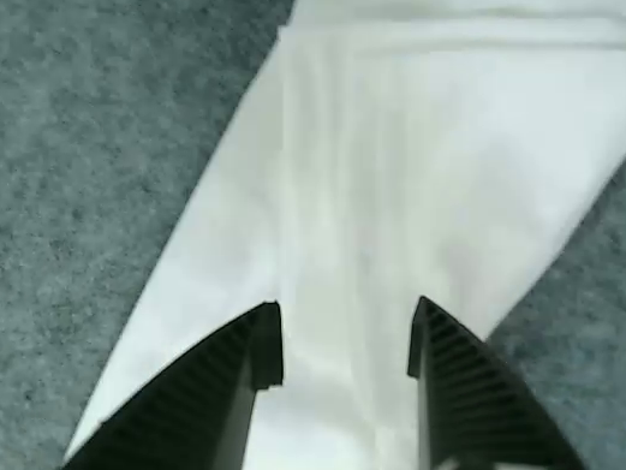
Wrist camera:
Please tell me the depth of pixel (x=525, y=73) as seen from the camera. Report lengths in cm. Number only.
17.8
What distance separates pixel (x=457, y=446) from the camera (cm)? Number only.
8.4
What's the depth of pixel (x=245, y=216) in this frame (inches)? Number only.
7.7
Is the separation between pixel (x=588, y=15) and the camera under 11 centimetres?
No.
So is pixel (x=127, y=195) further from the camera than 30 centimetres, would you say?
No.
